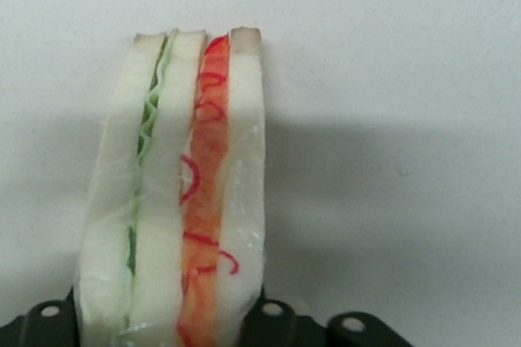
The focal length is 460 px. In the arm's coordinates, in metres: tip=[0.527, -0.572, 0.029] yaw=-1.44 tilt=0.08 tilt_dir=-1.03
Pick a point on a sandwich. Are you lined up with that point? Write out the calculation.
Sandwich: pixel (178, 202)
Going straight down, the gripper lands at: (176, 270)
Offset right in the image ≈ 0.002 m
Offset up in the image ≈ 0.036 m
Image right, in the arm's axes = (cos(yaw), sin(yaw)) = (cos(-1.44), sin(-1.44)) = (0.130, -0.991)
Image up, in the arm's axes = (-sin(yaw), cos(yaw)) = (0.991, 0.130)
Move = offset right × image right + offset up × image up = 0.002 × (0.130, -0.991) + 0.036 × (0.991, 0.130) = (0.036, 0.003) m
Target = tip + move = (0.527, -0.572) + (0.036, 0.003) = (0.563, -0.569) m
Length of the move = √(0.036² + 0.003²) = 0.036 m
Lined up (within 0.02 m)? 0.036 ≥ 0.02, so no
